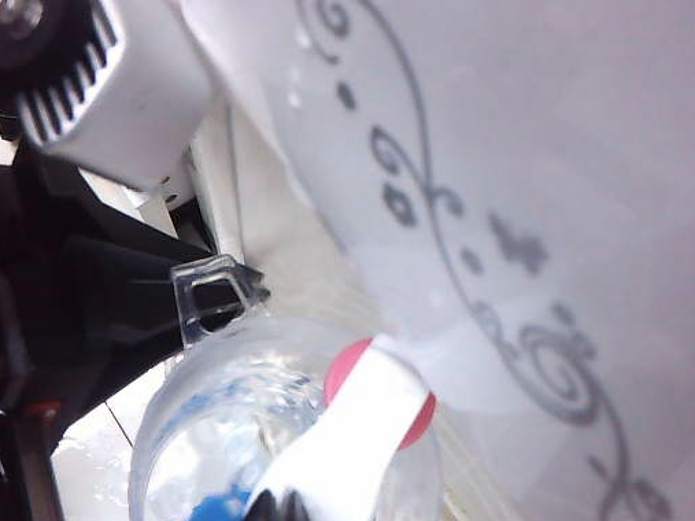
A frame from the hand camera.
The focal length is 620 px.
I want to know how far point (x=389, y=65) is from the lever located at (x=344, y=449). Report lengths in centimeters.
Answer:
6.7 centimeters
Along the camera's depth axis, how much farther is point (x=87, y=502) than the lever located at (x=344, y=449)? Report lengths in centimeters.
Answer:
69.6 centimeters
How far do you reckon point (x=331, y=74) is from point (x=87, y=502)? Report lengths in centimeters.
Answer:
86.8 centimeters
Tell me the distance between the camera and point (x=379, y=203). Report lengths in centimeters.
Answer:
8.2 centimeters
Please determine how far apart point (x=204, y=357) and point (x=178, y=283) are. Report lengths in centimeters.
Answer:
2.7 centimeters
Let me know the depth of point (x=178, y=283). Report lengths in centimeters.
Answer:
17.6 centimeters
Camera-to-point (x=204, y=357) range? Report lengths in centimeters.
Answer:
15.9 centimeters
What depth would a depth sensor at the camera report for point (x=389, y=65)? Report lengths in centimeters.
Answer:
6.3 centimeters
